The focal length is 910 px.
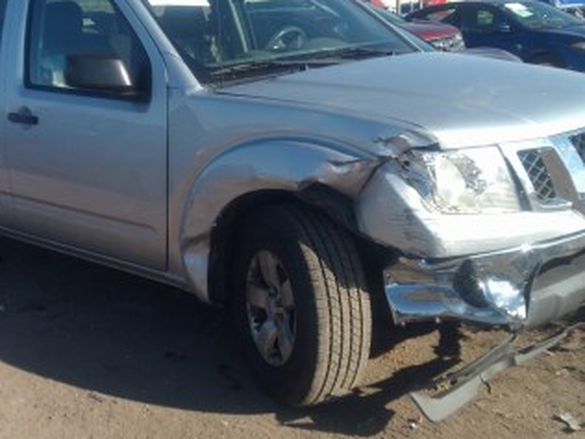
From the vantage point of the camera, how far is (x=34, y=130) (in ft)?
15.0

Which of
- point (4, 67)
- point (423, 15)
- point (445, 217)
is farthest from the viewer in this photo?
point (423, 15)

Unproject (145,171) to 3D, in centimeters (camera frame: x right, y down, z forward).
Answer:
(-67, -22, 410)

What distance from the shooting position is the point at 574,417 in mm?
3764

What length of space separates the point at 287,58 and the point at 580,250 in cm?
163

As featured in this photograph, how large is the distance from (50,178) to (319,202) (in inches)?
67.7

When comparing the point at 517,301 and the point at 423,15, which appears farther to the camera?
the point at 423,15

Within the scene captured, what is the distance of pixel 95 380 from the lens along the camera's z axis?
4179 millimetres

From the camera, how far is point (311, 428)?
3703 millimetres

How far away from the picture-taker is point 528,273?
3374mm

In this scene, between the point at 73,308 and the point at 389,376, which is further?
the point at 73,308

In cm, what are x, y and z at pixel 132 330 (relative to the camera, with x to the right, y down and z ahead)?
(-85, 59, 478)

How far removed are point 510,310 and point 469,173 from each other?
509mm

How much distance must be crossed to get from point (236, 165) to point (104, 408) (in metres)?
1.22

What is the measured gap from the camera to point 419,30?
41.1 feet

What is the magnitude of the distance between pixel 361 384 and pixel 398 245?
37.2 inches

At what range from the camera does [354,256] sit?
3537mm

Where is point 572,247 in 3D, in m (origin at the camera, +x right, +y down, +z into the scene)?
(1.03, 0.11, 3.51)

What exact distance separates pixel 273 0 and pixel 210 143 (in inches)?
51.1

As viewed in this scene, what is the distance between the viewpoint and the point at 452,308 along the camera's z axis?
333cm

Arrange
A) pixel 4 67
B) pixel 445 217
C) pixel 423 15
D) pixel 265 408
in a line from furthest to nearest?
pixel 423 15, pixel 4 67, pixel 265 408, pixel 445 217

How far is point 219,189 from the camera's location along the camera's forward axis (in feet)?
12.3

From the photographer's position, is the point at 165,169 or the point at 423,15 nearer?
the point at 165,169
